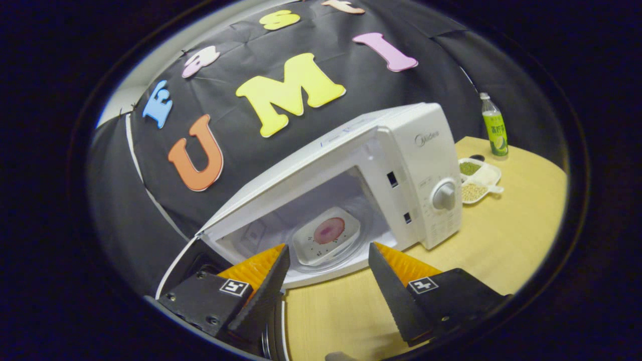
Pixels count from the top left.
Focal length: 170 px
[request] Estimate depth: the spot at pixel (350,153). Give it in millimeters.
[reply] Its depth is about 171 millimeters.
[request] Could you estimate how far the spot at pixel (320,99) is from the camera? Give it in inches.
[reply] That's 20.0 inches.
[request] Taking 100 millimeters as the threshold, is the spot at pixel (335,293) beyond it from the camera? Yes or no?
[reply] Yes
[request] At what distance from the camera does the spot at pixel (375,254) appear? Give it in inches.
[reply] 4.8 inches or so.
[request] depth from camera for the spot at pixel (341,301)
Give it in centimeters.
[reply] Looks like 22.1 centimeters.
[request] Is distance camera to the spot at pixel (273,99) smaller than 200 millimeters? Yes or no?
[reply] No
